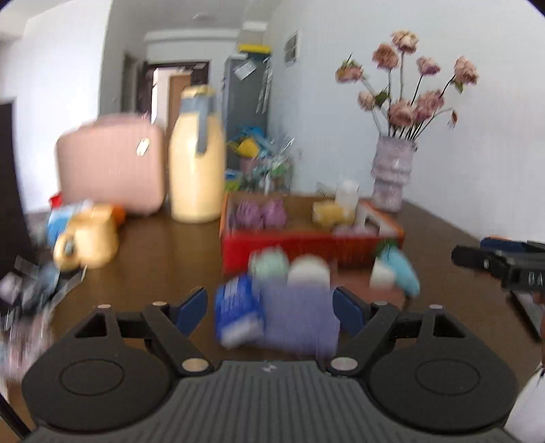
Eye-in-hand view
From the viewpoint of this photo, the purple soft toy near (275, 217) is 55.2 centimeters away.
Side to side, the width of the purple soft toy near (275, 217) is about 5.1 centimeters.
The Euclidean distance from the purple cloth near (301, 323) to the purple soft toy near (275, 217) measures 31.0 centimeters.
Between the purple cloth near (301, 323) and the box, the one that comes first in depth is the purple cloth.
